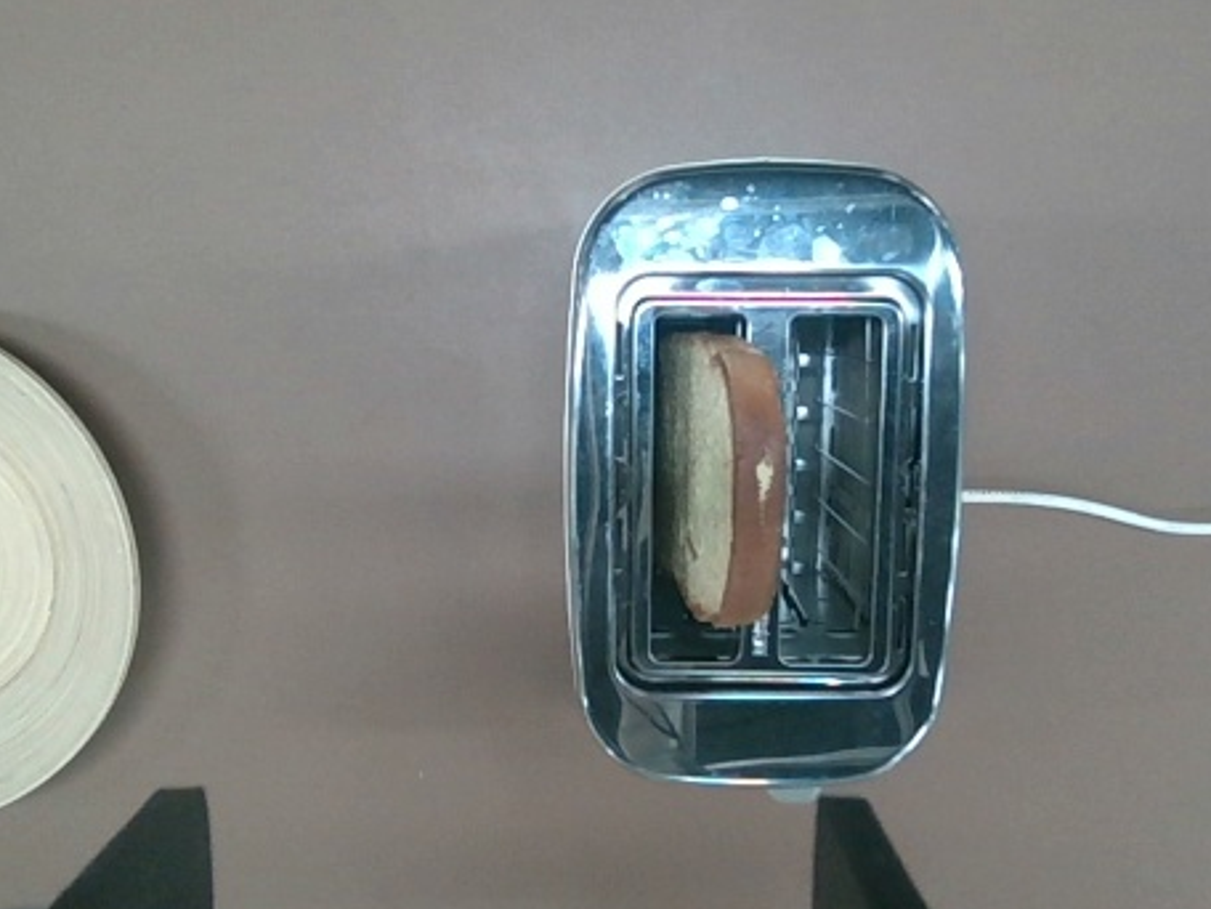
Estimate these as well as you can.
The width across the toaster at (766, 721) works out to one hundred fifty-five millimetres.
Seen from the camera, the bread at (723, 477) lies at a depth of three hundred sixty-two millimetres.
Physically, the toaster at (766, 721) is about two hundred forty-five millimetres in length.
